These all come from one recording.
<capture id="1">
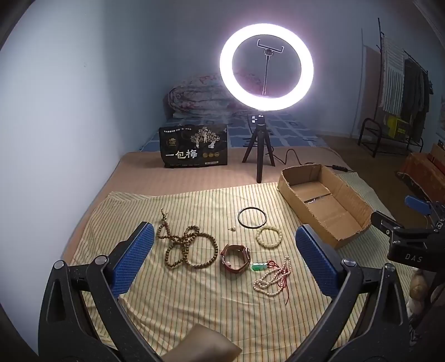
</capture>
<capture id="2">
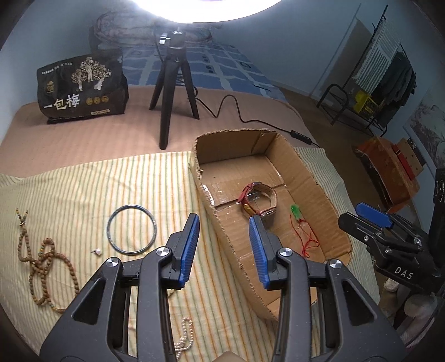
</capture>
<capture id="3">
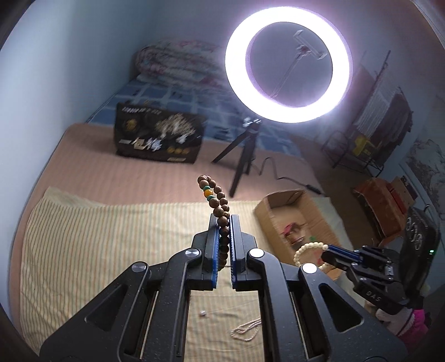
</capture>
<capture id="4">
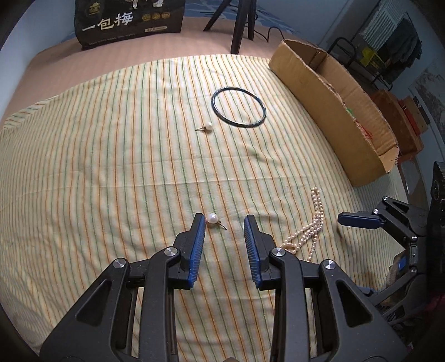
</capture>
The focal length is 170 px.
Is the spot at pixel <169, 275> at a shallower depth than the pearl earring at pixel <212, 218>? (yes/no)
yes
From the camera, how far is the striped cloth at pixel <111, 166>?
About 134 millimeters.
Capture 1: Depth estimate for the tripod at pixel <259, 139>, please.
Roughly 501 millimeters.
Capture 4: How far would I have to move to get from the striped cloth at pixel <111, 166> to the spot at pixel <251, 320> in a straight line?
approx 190 millimeters
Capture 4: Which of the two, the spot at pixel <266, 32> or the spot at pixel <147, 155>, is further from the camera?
That's the spot at pixel <266, 32>.
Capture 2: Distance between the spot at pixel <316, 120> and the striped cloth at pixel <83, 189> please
1668 millimeters or so.
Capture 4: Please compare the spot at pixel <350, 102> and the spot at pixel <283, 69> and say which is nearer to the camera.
The spot at pixel <283, 69> is closer.
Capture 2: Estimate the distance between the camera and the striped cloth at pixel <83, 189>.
It's 195 millimeters away.
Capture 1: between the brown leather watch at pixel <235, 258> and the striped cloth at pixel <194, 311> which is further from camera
The brown leather watch sits farther back.
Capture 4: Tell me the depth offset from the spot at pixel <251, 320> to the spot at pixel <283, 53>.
93 millimeters.
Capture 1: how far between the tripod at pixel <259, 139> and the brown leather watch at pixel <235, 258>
My estimate is 344 millimeters.
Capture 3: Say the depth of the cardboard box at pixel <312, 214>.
Around 430 millimeters.
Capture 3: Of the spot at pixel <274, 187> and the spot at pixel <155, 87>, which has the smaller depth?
I'd say the spot at pixel <274, 187>.
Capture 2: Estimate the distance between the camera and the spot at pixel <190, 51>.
Looks like 722 millimeters.
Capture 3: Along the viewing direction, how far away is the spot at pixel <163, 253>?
The depth is 277 millimeters.
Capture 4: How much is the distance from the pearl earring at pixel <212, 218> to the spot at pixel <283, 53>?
Just about 256 millimeters.
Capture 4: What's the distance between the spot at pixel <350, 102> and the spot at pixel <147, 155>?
It's about 386 millimeters.
